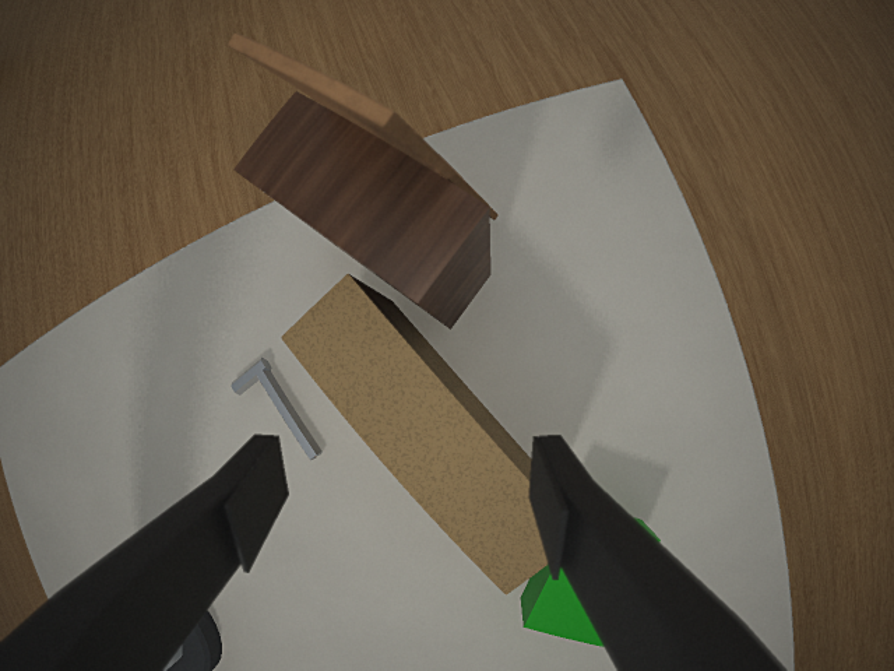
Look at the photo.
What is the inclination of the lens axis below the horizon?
84 deg
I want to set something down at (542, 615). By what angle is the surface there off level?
0 deg
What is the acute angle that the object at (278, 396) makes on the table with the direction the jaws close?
55 deg
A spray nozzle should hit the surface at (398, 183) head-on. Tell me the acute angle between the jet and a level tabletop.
90 deg
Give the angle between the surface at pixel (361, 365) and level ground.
0 deg
